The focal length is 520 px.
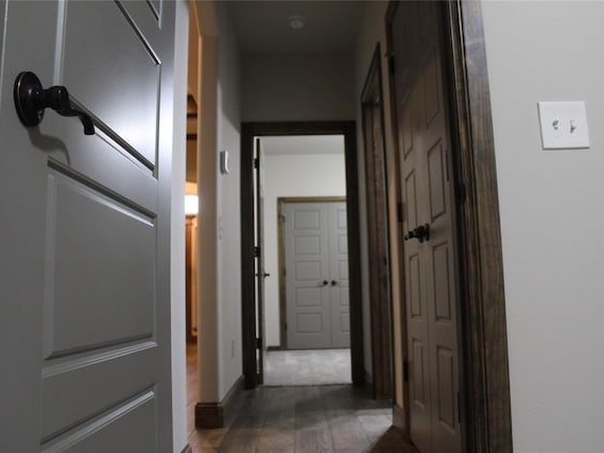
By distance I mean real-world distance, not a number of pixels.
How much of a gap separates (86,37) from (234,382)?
2952mm

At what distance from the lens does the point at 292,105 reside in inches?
170

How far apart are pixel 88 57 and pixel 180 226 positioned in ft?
3.76

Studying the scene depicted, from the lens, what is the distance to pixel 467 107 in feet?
4.61

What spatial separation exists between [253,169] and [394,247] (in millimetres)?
1811

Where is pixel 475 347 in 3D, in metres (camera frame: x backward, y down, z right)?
(-1.36, 0.32, 0.45)

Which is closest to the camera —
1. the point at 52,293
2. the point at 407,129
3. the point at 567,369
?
the point at 52,293

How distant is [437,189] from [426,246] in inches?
11.7

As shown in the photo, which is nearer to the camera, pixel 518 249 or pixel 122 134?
pixel 122 134

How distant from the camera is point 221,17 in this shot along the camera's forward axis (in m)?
3.28

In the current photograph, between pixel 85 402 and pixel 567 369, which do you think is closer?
pixel 85 402

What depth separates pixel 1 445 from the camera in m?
0.66

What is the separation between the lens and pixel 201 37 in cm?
306

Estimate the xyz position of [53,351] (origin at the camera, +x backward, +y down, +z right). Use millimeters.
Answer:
(-797, 191, -379)

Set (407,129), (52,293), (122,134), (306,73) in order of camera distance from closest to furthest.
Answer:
(52,293) < (122,134) < (407,129) < (306,73)

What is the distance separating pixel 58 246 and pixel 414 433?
1.98 m

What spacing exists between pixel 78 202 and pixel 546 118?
1206mm

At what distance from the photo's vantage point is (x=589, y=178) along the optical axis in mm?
1394

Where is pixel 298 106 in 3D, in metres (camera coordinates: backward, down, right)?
(-4.32, -1.00, -0.03)

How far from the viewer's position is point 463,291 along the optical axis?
1417mm

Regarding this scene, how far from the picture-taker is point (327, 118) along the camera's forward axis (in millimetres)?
4306

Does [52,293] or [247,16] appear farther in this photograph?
[247,16]

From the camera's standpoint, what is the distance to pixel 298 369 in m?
5.11
